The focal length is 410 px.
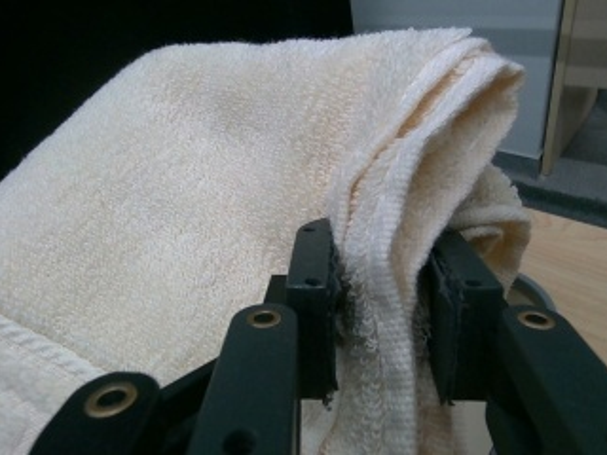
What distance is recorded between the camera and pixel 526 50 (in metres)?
1.137

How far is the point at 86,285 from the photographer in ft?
0.358

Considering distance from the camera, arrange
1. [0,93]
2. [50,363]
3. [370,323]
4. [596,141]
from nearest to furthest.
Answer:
1. [370,323]
2. [50,363]
3. [0,93]
4. [596,141]

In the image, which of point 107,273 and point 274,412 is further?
point 107,273

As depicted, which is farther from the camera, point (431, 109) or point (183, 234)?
point (183, 234)

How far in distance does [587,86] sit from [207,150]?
4.431 feet

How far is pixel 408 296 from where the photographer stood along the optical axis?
0.075m

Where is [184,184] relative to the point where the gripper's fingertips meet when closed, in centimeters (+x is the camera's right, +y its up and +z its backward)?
(-5.3, 1.9, -1.5)

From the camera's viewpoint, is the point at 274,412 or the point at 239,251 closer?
the point at 274,412

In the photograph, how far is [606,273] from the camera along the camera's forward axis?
1.080 ft

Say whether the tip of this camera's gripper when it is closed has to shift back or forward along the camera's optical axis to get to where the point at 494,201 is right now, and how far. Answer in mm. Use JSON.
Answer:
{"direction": "back", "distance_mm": 22}

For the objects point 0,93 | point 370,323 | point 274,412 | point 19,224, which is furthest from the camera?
point 0,93

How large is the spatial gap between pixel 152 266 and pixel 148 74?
83 mm

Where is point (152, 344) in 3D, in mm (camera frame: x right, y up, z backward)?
(-36, -28, -103)

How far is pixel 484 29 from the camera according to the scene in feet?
3.818

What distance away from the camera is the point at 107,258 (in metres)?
0.112

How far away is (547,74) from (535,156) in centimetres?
27.7

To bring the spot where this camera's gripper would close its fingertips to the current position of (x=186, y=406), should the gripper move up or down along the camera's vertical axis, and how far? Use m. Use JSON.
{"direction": "down", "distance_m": 0.019}

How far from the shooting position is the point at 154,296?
0.108m

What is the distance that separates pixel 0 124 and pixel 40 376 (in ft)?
3.080

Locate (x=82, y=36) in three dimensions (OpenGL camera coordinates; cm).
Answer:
(-45.4, 39.4, -88.8)

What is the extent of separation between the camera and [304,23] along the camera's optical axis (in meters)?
1.228

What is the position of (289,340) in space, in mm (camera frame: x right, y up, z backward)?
(-2, -17, -63)

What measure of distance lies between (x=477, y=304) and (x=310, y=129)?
0.058m

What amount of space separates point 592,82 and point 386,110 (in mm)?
1350

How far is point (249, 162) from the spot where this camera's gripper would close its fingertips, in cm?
4.3

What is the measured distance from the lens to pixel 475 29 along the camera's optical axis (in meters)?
1.178
